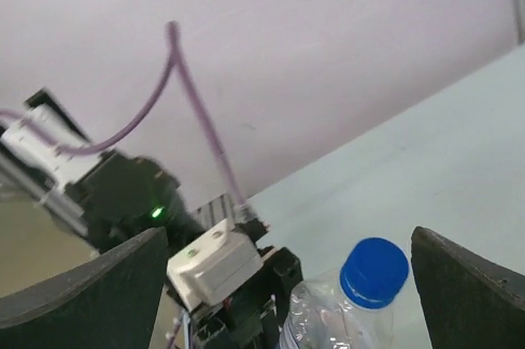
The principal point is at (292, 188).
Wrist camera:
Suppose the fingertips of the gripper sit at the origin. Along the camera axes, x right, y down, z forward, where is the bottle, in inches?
(1.0, 2.7, 3.6)
